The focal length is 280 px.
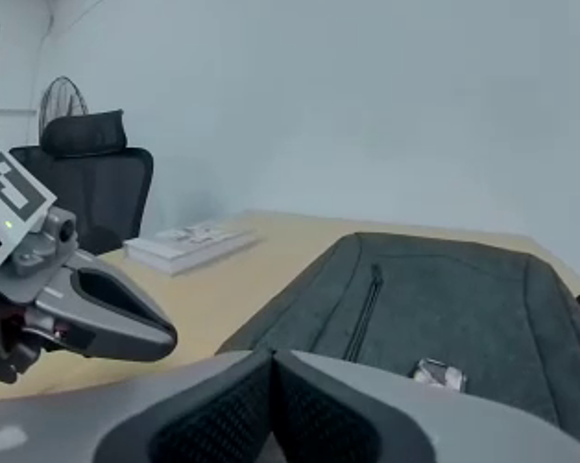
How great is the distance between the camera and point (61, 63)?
148.5cm

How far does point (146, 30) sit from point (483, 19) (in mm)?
1464

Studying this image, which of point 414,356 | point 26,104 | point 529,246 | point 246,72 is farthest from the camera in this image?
point 26,104

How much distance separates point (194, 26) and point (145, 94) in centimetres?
43.1

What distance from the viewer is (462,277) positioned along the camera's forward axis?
1.000ft

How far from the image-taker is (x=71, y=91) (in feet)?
3.109

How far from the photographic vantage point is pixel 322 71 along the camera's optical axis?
866mm

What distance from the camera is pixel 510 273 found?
0.972 ft

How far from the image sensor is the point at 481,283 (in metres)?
0.293

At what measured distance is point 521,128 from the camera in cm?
65.5

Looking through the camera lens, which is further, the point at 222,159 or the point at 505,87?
the point at 222,159

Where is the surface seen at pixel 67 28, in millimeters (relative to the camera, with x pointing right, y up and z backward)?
(-1635, 1499, -1402)

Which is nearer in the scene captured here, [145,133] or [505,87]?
[505,87]

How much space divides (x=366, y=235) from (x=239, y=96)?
0.863 metres

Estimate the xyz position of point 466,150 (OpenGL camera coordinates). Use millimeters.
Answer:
(531, 237, -746)

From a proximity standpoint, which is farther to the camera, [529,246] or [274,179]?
[274,179]

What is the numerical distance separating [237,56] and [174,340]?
1108 mm

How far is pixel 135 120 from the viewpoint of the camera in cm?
126.7

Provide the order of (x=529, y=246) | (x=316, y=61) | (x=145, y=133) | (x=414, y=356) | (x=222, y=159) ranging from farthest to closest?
(x=145, y=133), (x=222, y=159), (x=316, y=61), (x=529, y=246), (x=414, y=356)

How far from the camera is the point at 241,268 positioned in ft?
1.711

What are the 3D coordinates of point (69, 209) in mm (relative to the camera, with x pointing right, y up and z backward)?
(-744, 68, -783)

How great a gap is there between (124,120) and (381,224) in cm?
138.9

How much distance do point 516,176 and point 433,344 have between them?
0.752 m
